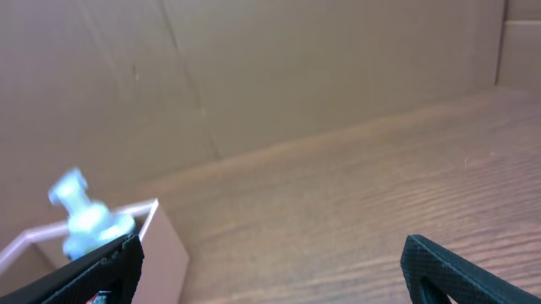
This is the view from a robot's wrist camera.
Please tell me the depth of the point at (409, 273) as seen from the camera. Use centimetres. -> 9.1 centimetres
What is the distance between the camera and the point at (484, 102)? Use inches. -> 22.0 inches
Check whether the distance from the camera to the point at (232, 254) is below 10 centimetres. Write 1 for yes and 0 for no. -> 0
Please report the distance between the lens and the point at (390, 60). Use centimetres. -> 57.7 centimetres
